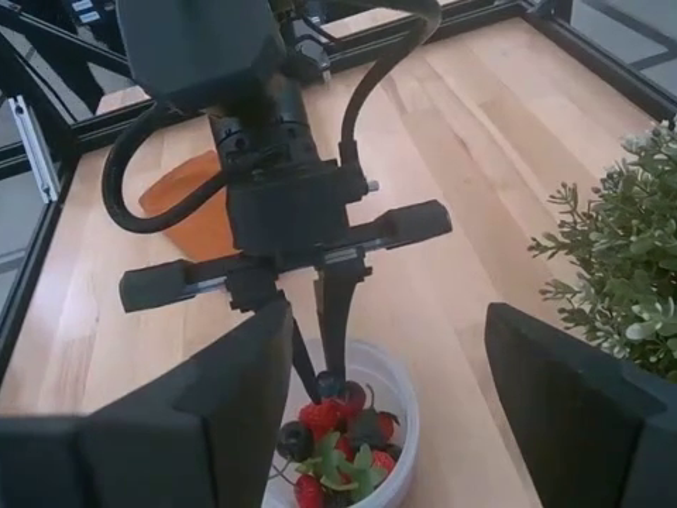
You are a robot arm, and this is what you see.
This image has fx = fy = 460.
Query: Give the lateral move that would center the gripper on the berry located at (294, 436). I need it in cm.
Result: left: 4.9cm
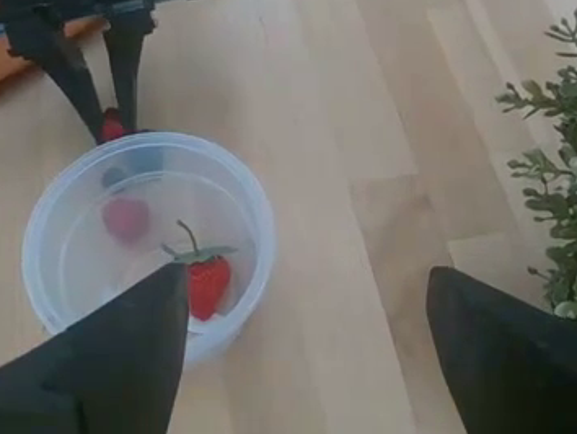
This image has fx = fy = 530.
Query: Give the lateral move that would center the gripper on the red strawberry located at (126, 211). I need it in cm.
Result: left: 8.3cm
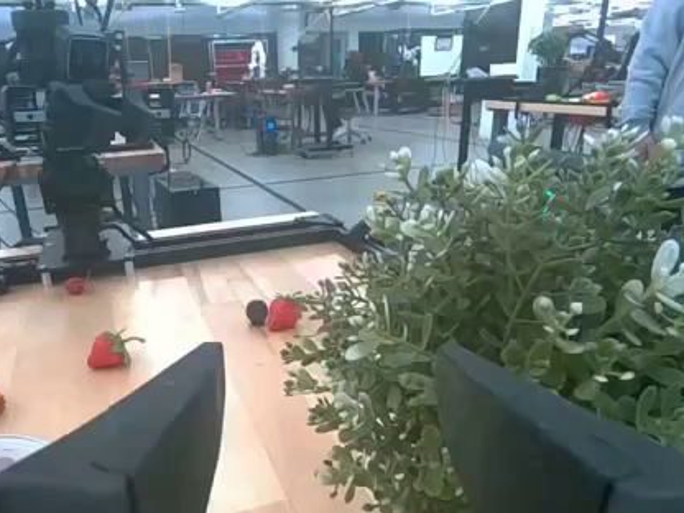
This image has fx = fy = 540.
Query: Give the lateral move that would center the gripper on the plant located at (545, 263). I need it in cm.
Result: right: 6.8cm
